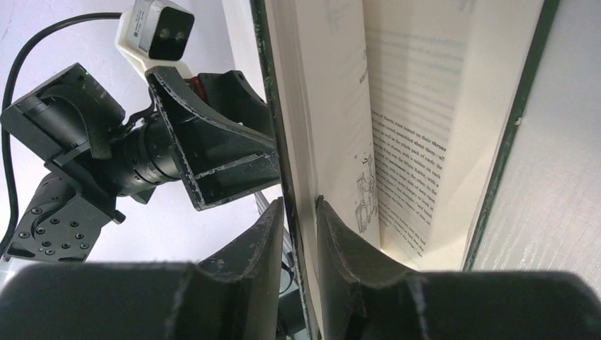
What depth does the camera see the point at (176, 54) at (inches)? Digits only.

10.3

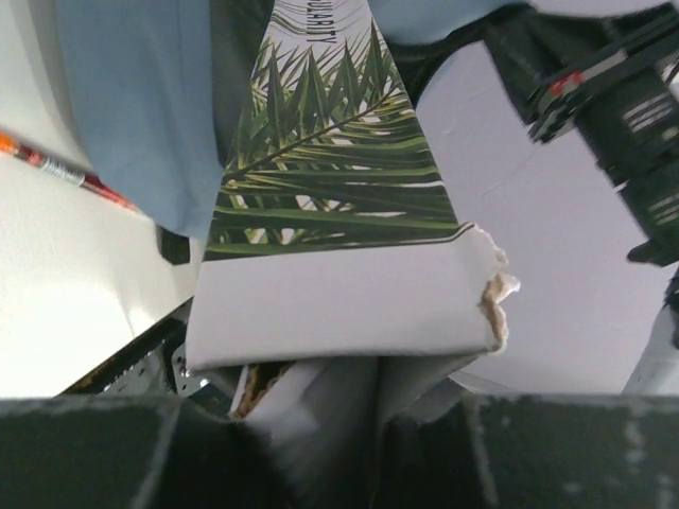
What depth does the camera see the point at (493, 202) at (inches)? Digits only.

26.0

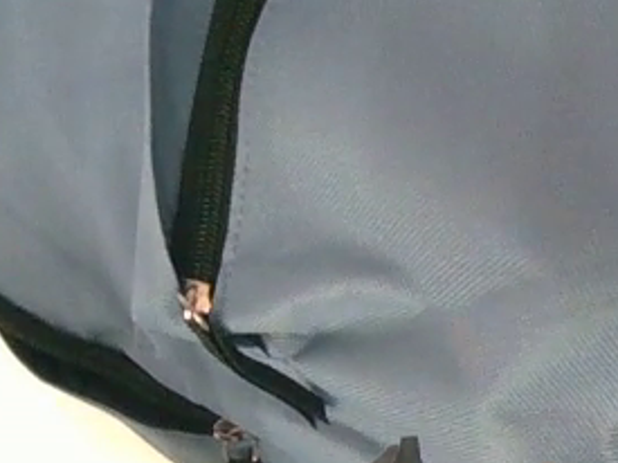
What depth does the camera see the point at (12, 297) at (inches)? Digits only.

13.5

